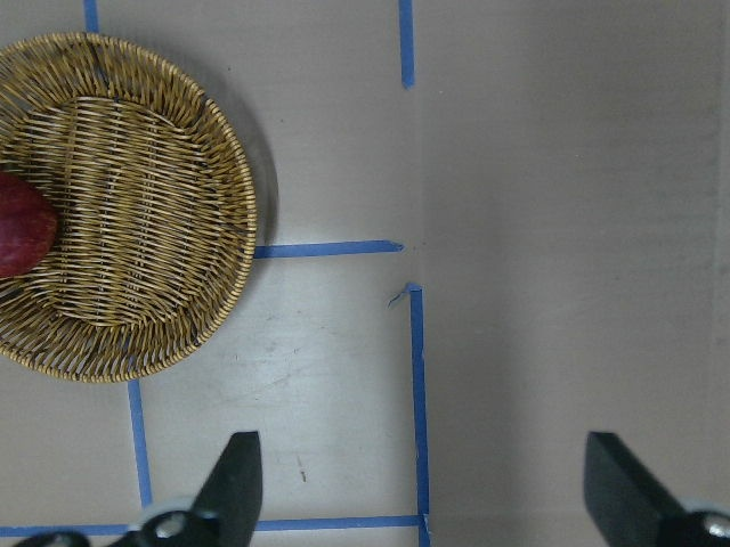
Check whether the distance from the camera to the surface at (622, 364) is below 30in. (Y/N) Y
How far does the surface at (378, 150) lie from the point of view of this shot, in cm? about 41.0cm
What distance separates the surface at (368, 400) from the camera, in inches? about 17.2in
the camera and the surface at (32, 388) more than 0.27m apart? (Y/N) Y
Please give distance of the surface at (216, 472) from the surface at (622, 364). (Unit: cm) about 39.0cm
